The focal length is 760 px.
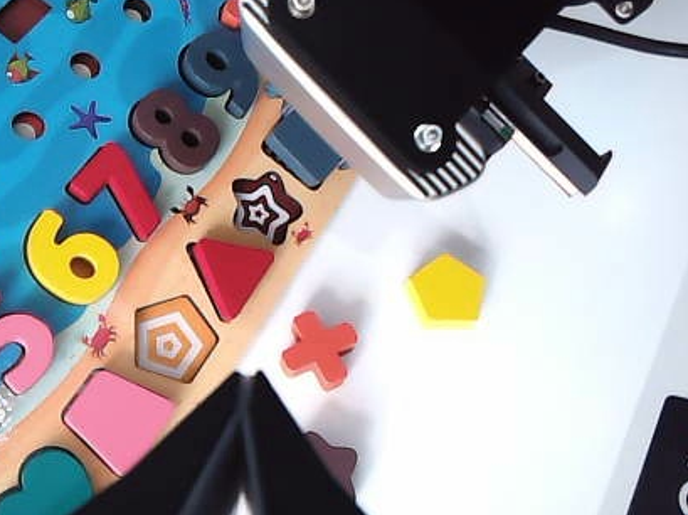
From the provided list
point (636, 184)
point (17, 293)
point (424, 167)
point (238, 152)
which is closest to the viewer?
point (424, 167)

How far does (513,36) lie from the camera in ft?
0.73

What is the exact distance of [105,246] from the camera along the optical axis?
0.32 metres

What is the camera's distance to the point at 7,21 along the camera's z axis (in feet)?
1.12

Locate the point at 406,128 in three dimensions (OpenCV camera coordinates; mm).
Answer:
(17, -35, 212)

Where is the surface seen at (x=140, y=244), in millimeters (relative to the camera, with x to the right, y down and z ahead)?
(-91, -6, 336)

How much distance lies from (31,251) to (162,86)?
0.342 feet

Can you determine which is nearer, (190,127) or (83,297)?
(83,297)

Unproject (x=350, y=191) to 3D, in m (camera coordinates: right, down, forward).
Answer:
(0.003, -0.035, 0.403)

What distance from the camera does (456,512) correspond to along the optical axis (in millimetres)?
343

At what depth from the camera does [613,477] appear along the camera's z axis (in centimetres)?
38.7

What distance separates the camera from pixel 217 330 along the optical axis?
0.34 metres

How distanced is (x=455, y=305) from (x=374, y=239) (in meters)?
0.05

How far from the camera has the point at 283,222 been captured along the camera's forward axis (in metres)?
0.37

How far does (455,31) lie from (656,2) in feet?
1.23

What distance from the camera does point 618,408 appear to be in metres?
0.39

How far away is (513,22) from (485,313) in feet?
0.65

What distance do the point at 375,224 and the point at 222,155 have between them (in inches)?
3.44

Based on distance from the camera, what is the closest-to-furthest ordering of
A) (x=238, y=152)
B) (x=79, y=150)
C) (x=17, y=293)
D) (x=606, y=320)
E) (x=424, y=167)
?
(x=424, y=167) → (x=17, y=293) → (x=79, y=150) → (x=238, y=152) → (x=606, y=320)

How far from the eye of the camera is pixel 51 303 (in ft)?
1.02

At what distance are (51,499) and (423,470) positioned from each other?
162 millimetres

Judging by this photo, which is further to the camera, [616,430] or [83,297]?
[616,430]
